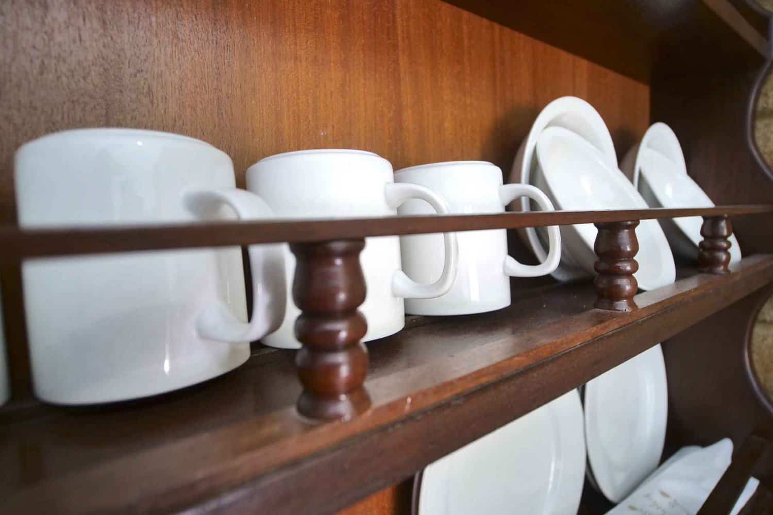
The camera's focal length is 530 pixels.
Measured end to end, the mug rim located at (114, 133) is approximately eight centimetres.
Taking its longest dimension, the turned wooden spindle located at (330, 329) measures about six centimetres.
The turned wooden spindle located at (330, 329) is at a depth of eighteen centimetres.
